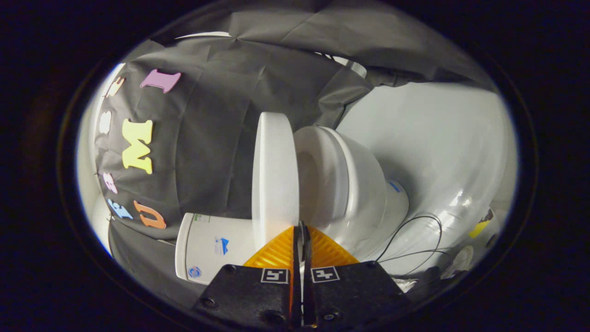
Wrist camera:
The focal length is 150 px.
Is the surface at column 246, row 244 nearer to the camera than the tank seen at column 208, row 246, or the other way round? tank seen at column 208, row 246
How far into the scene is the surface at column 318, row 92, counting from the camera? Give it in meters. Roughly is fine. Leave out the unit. 0.79
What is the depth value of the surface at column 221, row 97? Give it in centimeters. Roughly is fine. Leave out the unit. 69
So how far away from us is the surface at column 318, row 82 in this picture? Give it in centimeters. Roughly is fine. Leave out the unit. 74
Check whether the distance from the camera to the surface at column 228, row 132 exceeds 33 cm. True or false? True.
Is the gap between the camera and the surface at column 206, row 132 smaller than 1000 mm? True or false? True.
